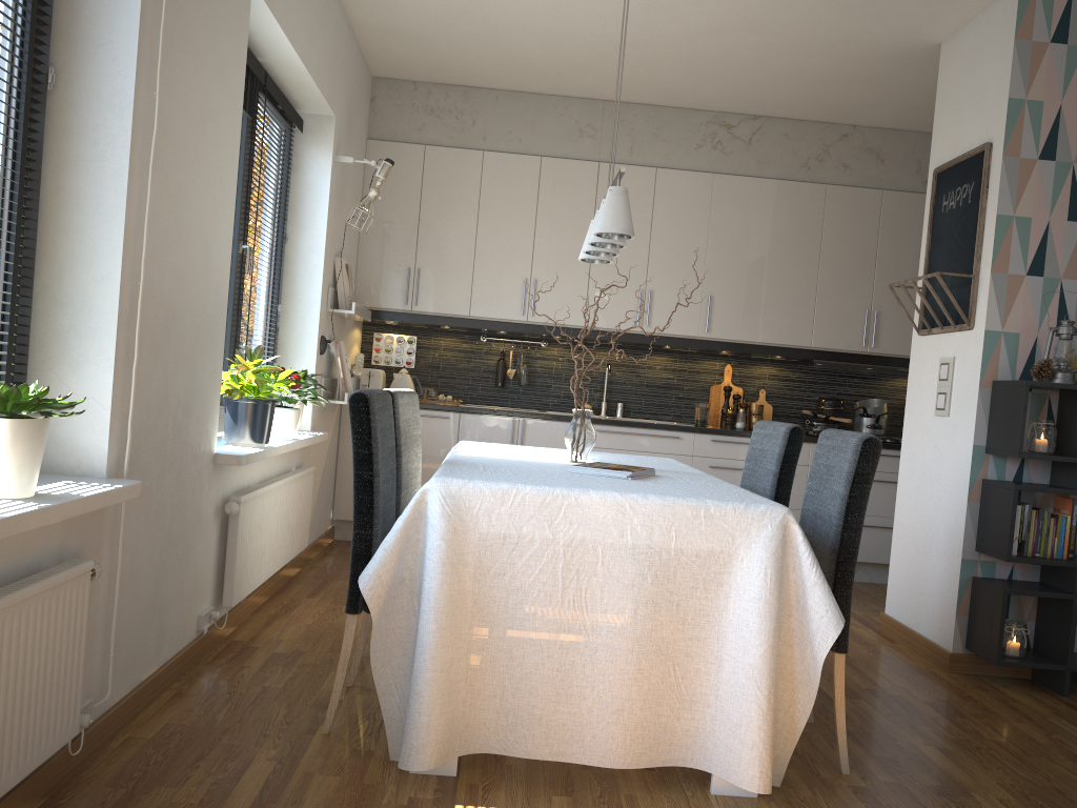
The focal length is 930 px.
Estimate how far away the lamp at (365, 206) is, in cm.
477.2
